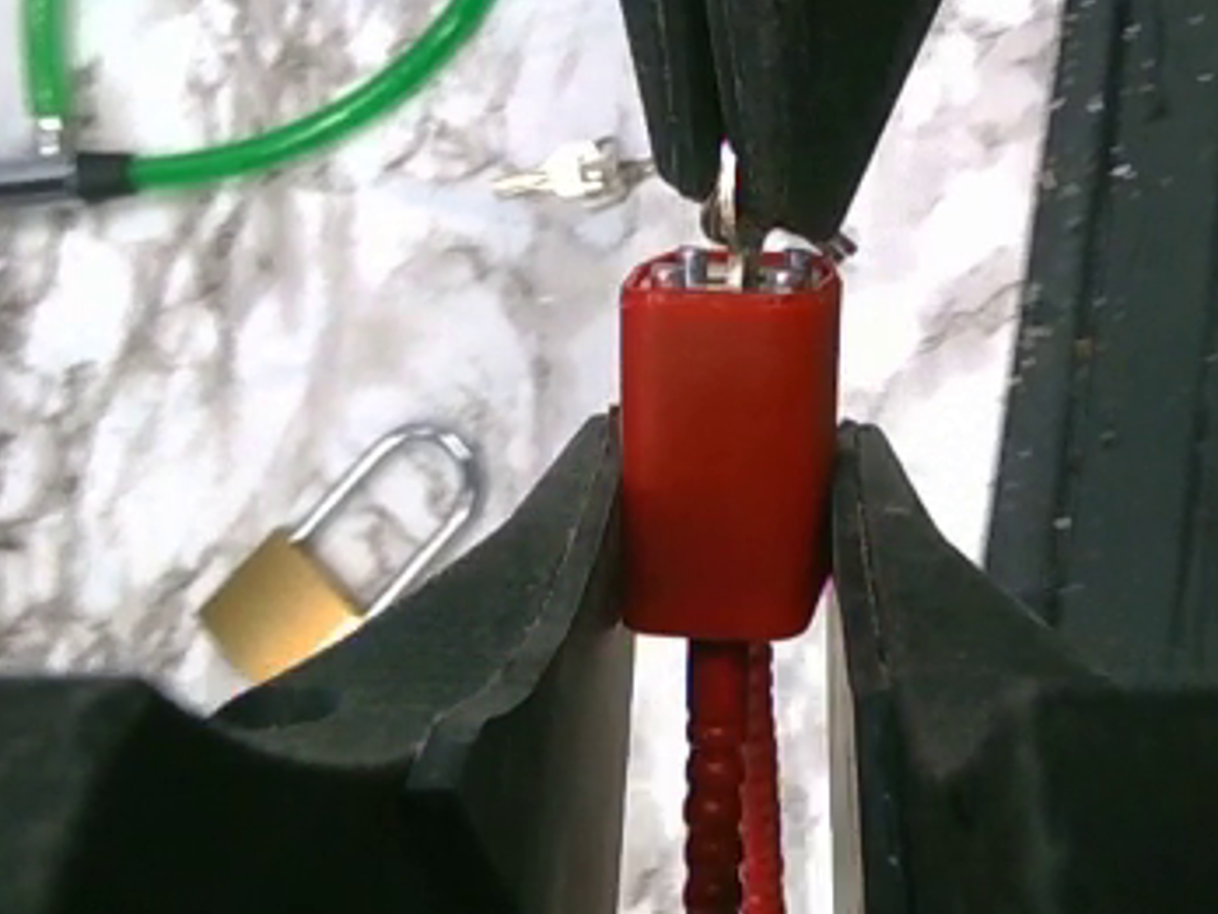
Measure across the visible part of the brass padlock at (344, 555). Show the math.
Physical size ≈ 11.3 cm
Opposite edges: (227, 658), (468, 449)
Apparent size = √((468 − 227)² + (658 − 449)²) = 319 px
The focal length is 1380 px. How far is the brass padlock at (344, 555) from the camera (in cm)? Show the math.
Distance = focal length × physical size ÷ apparent size = 1380 × 11.3 ÷ 319 = 48.9 cm
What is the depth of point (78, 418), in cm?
52.8
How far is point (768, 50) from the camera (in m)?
0.115
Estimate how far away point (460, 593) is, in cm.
9.4
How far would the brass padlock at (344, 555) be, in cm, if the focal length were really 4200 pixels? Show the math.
Distance = focal length × physical size ÷ apparent size = 4200 × 11.3 ÷ 319 = 148.8 cm
